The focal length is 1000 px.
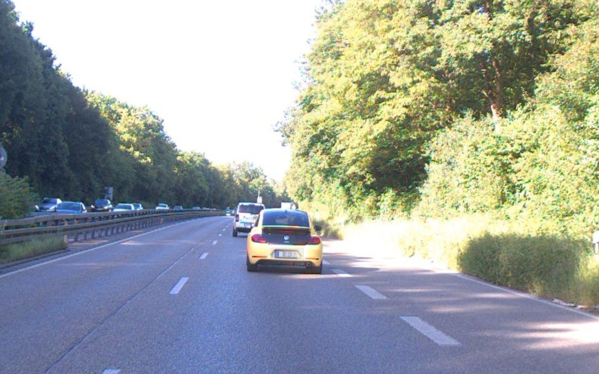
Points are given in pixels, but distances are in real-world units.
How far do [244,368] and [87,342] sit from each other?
2283 mm

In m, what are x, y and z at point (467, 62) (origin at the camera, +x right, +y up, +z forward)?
(7.70, 5.41, 46.22)

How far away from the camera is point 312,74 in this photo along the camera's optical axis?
66339mm

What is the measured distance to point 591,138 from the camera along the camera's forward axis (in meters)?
26.0

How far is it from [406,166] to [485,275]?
1533 inches

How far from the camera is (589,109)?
1080 inches

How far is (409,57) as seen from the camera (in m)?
47.3

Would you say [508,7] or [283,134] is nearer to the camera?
[508,7]

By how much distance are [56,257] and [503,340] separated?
1581 centimetres

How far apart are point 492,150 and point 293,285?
979 inches

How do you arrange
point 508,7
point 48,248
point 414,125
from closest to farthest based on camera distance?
1. point 48,248
2. point 508,7
3. point 414,125

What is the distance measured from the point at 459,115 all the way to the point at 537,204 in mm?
17041

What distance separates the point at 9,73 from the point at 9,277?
57221 millimetres

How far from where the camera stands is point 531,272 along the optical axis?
20.6 meters

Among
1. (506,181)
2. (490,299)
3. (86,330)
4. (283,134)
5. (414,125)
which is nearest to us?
(86,330)

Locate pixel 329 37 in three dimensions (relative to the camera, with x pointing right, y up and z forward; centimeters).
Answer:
(191, 913, 6435)

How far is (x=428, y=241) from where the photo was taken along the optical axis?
35406mm

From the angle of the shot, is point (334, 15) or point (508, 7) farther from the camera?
point (334, 15)

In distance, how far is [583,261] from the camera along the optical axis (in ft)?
58.5

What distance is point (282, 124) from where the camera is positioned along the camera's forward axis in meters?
76.4

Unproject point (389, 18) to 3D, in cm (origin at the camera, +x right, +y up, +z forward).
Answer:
(479, 856, 5377)

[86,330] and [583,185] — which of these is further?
[583,185]

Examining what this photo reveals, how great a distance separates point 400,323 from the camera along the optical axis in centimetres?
1343
